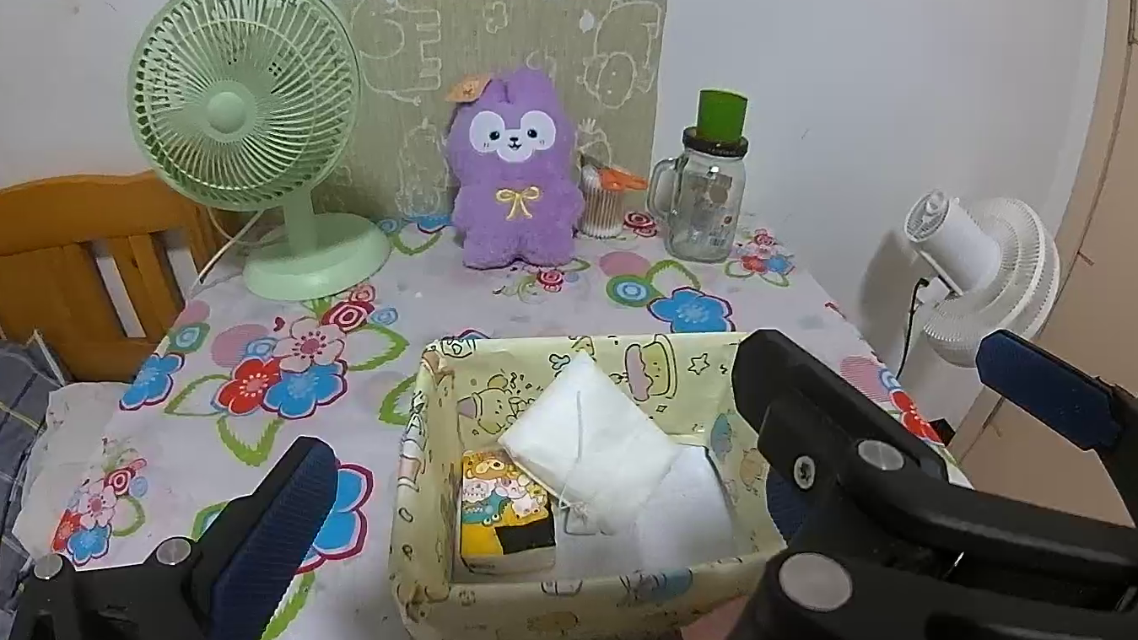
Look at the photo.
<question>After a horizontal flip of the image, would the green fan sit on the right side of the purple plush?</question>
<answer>yes</answer>
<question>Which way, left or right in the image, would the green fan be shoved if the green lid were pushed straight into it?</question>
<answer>left</answer>
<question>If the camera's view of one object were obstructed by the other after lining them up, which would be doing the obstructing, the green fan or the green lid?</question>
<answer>the green fan</answer>
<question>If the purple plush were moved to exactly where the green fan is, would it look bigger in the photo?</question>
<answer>yes</answer>
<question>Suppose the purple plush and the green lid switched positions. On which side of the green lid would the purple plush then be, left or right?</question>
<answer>right</answer>
